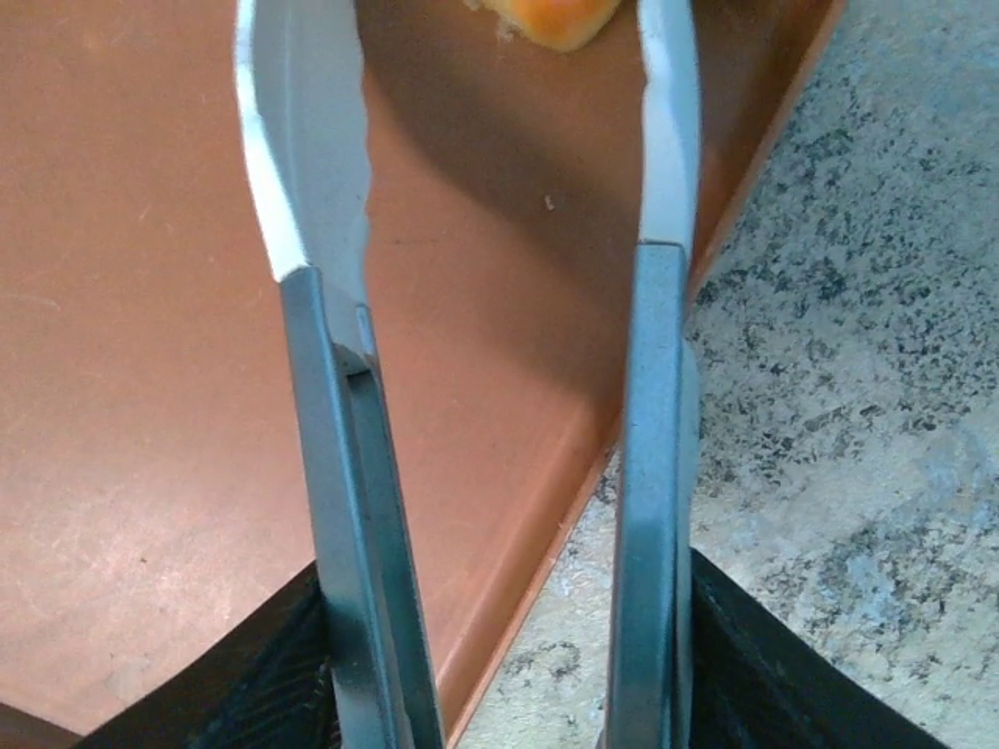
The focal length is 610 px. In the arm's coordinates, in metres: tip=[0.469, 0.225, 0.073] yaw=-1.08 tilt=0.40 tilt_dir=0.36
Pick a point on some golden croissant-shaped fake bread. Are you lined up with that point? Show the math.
Golden croissant-shaped fake bread: pixel (556, 24)
Spot straight below the gripper: (498, 481)
Gap right in the image ≈ 0.013 m
Gap up in the image ≈ 0.101 m
Image right, in the arm's axes = (cos(yaw), sin(yaw)) = (cos(-1.08), sin(-1.08)) = (0.471, -0.882)
Image up, in the arm's axes = (-sin(yaw), cos(yaw)) = (0.882, 0.471)
Move = gap right * image right + gap up * image up = 0.013 * (0.471, -0.882) + 0.101 * (0.882, 0.471) = (0.095, 0.036) m
New position = tip + move = (0.469, 0.225) + (0.095, 0.036) = (0.564, 0.261) m
Distance to move = sqrt(0.095^2 + 0.036^2) = 0.102 m
Lined up (within 0.02 m)? 0.102 >= 0.02, so no
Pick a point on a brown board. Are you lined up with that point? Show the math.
Brown board: pixel (153, 521)
Spot straight below the gripper: (498, 481)
Gap right in the image ≈ -0.087 m
Gap up in the image ≈ -0.009 m
Image right, in the arm's axes = (cos(yaw), sin(yaw)) = (cos(-1.08), sin(-1.08)) = (0.471, -0.882)
Image up, in the arm's axes = (-sin(yaw), cos(yaw)) = (0.882, 0.471)
Move = gap right * image right + gap up * image up = -0.087 * (0.471, -0.882) + (-0.009) * (0.882, 0.471) = (-0.049, 0.072) m
New position = tip + move = (0.469, 0.225) + (-0.049, 0.072) = (0.420, 0.297) m
Distance to move = sqrt((-0.049)^2 + 0.072^2) = 0.087 m
Lined up (within 0.02 m)? 0.087 >= 0.02, so no
